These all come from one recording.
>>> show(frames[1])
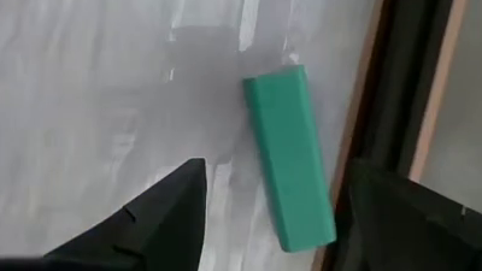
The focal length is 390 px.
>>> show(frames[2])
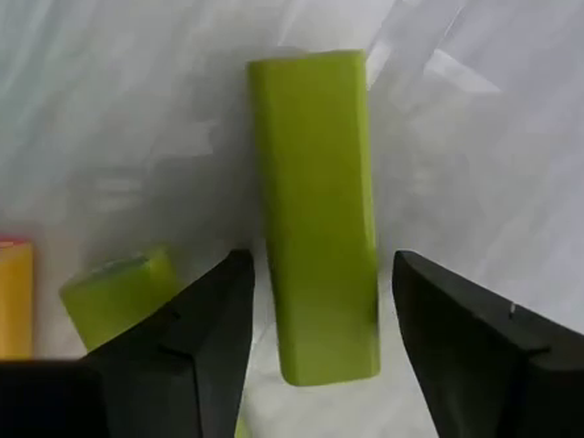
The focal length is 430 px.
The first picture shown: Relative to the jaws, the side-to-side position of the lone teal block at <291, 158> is 1.3cm to the right.
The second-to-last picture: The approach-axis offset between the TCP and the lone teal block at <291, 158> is 5.3cm.
